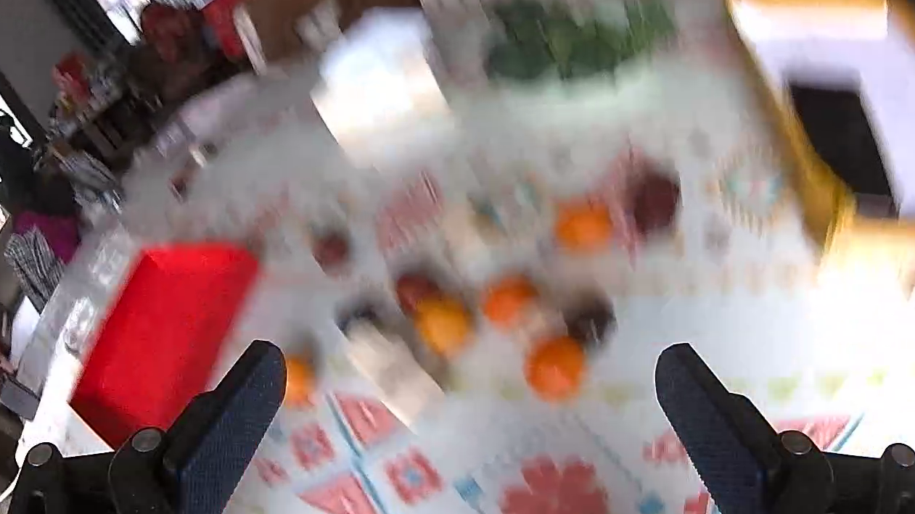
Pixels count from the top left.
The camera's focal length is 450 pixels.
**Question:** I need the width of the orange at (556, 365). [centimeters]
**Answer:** Around 3.1 cm

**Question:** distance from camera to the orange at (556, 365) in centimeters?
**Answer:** Around 21.4 cm

